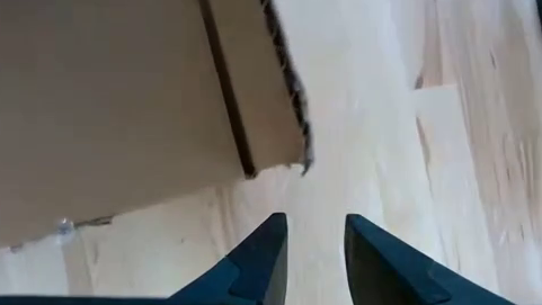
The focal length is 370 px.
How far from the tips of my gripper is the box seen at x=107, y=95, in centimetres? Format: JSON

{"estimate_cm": 20.2}

